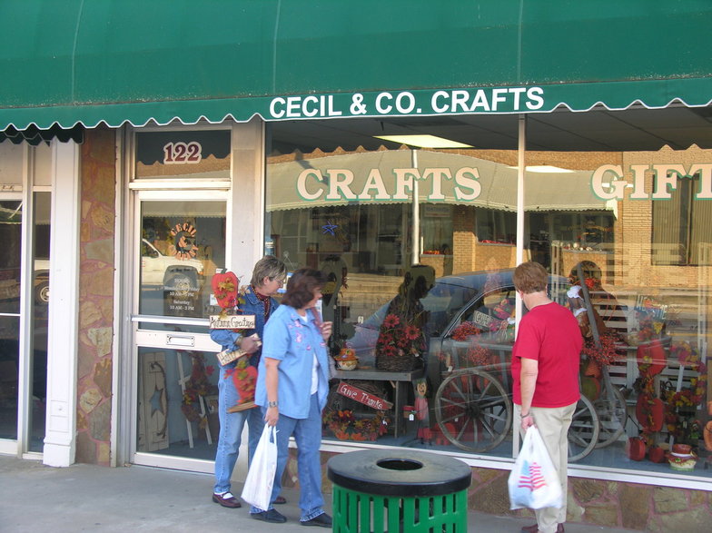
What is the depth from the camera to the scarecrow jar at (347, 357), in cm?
884.6
